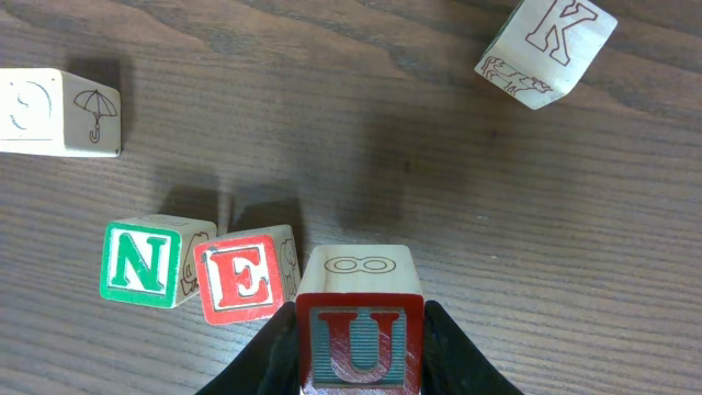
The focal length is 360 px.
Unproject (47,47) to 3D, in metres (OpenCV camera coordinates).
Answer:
(-0.137, -0.068, 0.158)

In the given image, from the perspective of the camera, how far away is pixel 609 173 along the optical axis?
146 millimetres

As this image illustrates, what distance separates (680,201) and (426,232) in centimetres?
10.4

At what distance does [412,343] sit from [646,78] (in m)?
0.147

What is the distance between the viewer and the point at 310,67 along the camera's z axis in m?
0.152

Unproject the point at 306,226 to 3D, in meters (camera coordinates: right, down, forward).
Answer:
(-0.020, 0.012, 0.155)

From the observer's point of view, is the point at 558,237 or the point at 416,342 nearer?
the point at 416,342

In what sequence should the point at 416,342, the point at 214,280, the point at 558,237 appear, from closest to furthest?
the point at 416,342 → the point at 214,280 → the point at 558,237

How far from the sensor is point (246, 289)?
0.127m

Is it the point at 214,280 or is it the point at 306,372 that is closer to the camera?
the point at 306,372

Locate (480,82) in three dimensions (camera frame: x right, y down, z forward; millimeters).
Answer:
(53, -48, 148)

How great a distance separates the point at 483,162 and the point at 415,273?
0.251 feet

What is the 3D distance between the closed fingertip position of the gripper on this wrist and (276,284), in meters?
0.041

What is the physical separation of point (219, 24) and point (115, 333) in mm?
147

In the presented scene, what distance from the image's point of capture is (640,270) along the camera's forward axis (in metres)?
0.147

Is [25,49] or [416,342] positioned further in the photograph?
[25,49]

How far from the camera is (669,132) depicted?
144 mm

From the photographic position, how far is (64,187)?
0.528 ft

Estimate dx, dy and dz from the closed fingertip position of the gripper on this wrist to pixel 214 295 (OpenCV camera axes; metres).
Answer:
(-0.049, 0.001, 0.032)

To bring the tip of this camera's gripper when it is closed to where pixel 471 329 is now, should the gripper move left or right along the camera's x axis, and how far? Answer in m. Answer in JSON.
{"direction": "right", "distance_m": 0.052}

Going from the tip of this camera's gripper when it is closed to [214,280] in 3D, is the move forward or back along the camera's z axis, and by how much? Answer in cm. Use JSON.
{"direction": "forward", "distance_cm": 3.2}

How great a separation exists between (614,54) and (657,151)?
4.4cm

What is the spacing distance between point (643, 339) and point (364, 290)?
5.54 inches

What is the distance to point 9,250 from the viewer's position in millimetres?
164

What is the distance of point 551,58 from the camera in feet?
0.384

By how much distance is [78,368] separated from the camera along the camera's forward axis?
0.540 ft

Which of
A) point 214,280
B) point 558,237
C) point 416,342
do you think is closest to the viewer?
point 416,342
